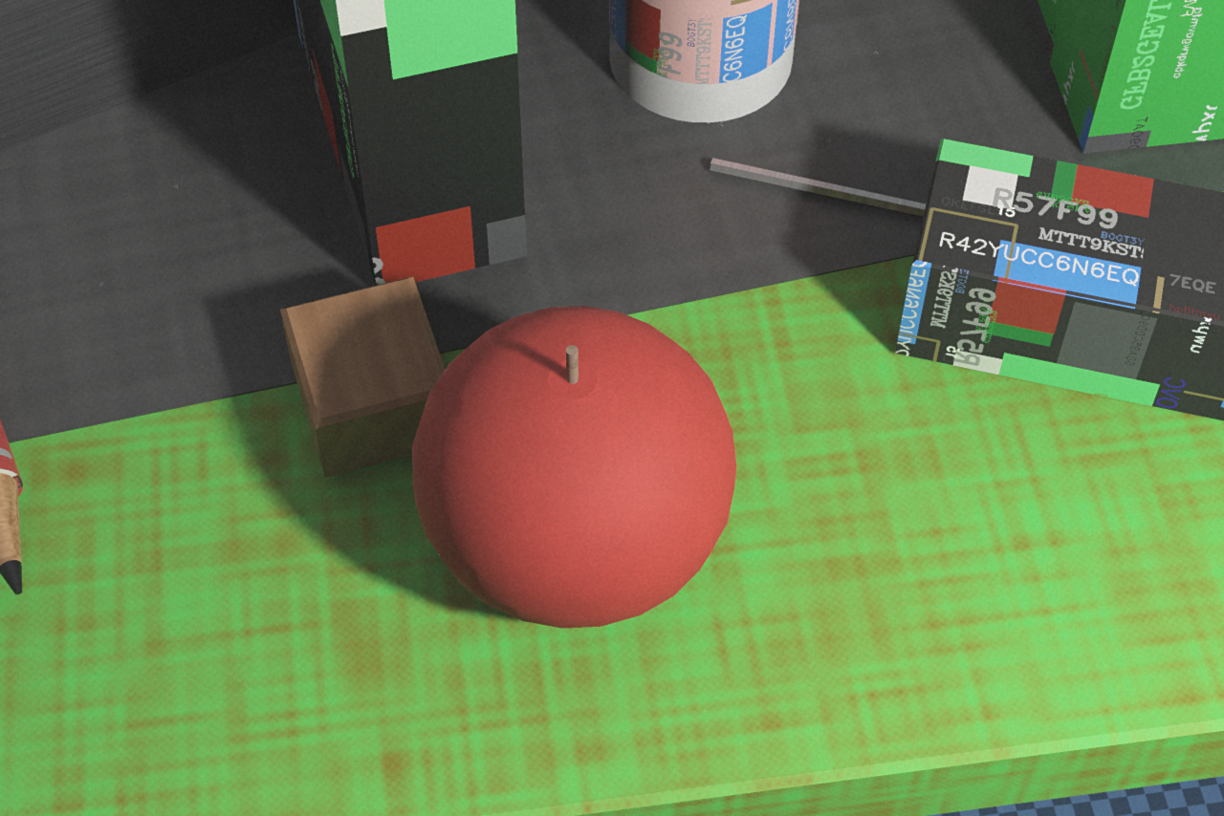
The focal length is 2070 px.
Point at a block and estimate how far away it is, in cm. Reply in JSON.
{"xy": [363, 372], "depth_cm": 48.8}
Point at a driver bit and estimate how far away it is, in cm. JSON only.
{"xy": [818, 187], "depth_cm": 55.0}
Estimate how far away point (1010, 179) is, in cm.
50.7
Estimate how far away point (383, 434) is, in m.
0.49
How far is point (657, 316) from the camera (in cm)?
52.9
